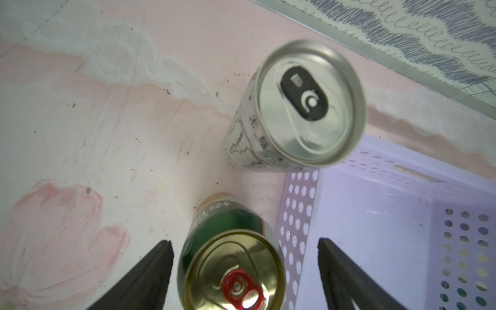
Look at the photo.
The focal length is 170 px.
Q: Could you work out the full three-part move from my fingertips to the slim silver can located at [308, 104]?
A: In the tool frame, the slim silver can located at [308, 104] is offset from the fingertips by 1.1 in right, 2.8 in up and 0.6 in forward.
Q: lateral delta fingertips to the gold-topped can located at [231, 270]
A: The side-to-side move that centers the gripper on the gold-topped can located at [231, 270] is 0.3 in left.
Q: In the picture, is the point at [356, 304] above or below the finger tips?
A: In the picture, the point at [356, 304] is below the finger tips.
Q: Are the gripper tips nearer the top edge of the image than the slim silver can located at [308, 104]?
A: No.
